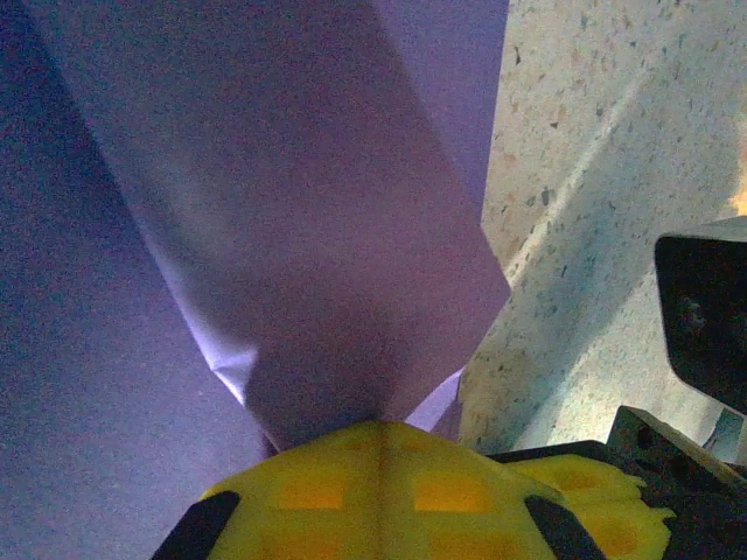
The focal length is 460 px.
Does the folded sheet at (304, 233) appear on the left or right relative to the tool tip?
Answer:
Left, as far as I can tell.
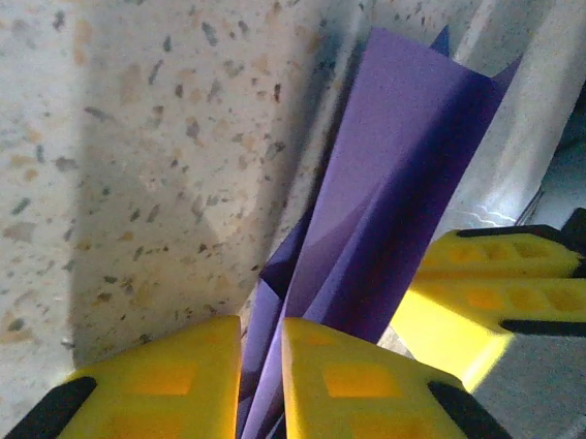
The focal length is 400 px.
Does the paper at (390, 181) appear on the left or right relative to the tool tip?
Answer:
Right, as far as I can tell.
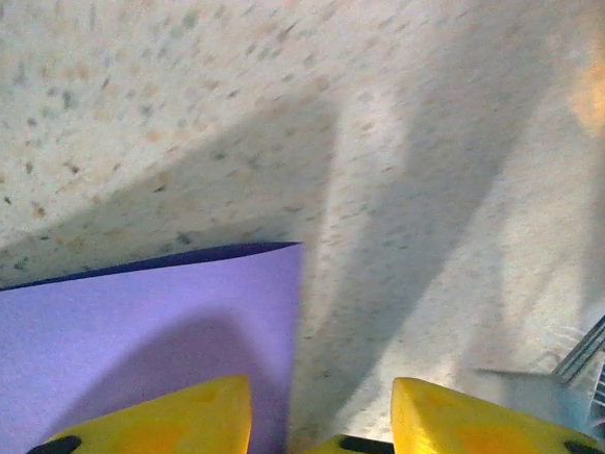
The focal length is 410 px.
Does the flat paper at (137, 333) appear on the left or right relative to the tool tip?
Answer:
Left, as far as I can tell.
